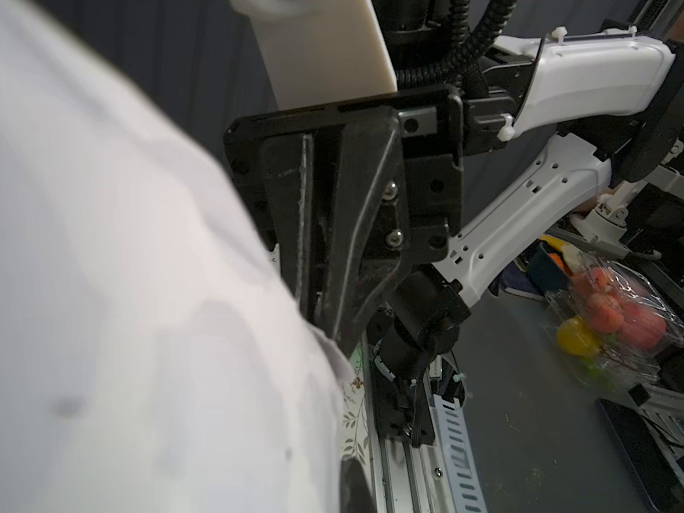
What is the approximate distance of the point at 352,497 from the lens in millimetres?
78

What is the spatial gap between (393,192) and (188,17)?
0.577 meters

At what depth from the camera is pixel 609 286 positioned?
0.650 metres

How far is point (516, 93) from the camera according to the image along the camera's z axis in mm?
292

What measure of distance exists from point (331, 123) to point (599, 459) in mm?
608

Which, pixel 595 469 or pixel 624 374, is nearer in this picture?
pixel 595 469

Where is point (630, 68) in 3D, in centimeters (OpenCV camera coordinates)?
(23.9, -14.6, 32.6)

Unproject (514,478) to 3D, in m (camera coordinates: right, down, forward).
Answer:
(0.201, 0.243, 0.459)

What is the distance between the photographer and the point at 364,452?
1.355ft

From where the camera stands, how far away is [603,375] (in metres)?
0.650

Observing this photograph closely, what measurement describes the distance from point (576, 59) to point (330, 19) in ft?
0.863

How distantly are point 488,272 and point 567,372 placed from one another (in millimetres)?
350

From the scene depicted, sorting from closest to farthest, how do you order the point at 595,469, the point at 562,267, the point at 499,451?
the point at 499,451 < the point at 595,469 < the point at 562,267

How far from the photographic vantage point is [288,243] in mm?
125

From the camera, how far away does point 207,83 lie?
0.617 m

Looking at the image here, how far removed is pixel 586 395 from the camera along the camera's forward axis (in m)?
0.632

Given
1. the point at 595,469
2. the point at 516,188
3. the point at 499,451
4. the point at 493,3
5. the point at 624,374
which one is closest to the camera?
the point at 493,3

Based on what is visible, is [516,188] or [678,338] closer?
[516,188]

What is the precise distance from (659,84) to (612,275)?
1.321ft

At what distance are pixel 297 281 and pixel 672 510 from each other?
64.7 cm

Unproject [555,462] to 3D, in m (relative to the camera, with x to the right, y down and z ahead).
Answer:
(0.271, 0.245, 0.501)

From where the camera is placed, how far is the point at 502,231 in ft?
1.394

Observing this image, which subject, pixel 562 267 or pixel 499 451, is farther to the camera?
pixel 562 267
